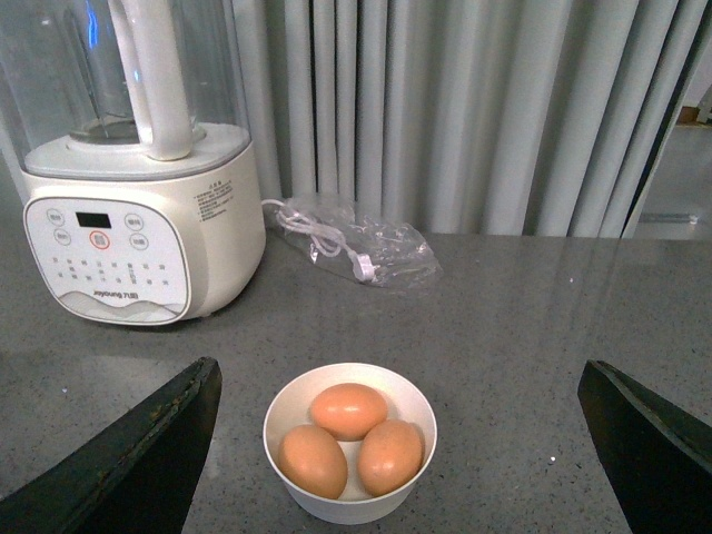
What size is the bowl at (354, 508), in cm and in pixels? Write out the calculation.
True size ≈ 11.5 cm
Edges: (291, 496), (407, 380)
Size in the image = √((407 - 291)² + (496 - 380)²) = 164 px
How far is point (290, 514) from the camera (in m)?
0.294
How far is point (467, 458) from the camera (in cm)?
33.2
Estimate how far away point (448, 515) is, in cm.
29.4
